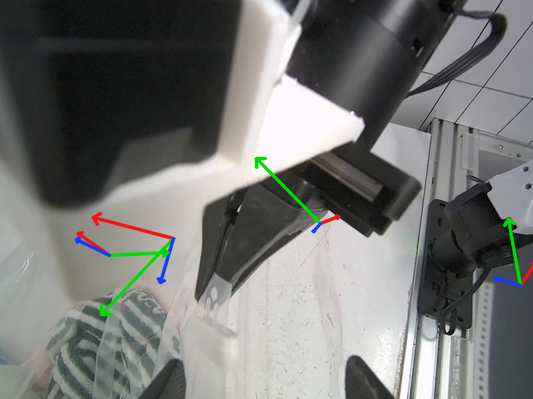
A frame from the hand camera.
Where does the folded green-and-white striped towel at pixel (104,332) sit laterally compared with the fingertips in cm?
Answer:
left by 20.4
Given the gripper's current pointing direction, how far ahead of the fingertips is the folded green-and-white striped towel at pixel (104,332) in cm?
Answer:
20.6
